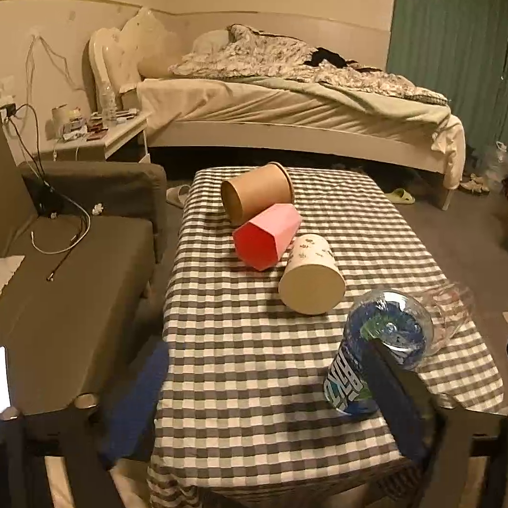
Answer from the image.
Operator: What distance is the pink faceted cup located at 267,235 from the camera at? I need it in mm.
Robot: 348 mm
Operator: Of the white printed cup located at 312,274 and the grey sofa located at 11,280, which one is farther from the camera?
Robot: the grey sofa
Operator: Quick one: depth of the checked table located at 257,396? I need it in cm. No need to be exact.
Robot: 26 cm
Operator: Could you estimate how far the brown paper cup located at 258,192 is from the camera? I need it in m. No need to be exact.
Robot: 0.41 m
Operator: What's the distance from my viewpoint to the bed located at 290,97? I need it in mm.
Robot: 1285 mm
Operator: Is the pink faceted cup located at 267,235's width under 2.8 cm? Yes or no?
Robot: no
